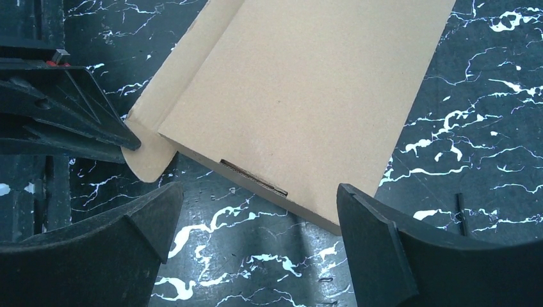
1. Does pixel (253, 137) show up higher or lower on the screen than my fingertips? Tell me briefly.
In the shot, pixel (253, 137) appears higher than the fingertips.
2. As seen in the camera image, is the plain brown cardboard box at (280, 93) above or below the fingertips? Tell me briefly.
In the camera image, the plain brown cardboard box at (280, 93) is above the fingertips.
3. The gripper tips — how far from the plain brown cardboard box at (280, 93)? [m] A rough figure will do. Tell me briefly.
The distance from the fingertips to the plain brown cardboard box at (280, 93) is 0.11 metres.
